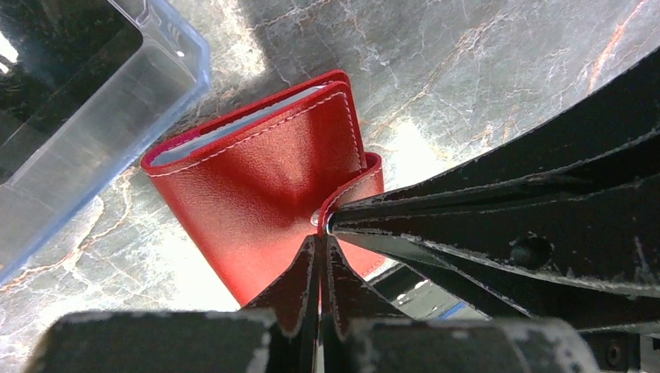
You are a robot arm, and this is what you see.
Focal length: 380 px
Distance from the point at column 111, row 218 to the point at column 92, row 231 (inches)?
0.3 inches
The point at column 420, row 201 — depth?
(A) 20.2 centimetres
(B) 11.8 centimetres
(B)
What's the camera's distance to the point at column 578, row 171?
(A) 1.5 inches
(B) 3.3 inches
(B)
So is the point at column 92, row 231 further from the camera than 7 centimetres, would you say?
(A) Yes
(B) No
(A)
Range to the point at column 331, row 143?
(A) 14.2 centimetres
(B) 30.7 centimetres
(A)
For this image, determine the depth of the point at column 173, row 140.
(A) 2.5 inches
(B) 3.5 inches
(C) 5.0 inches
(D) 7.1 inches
(C)
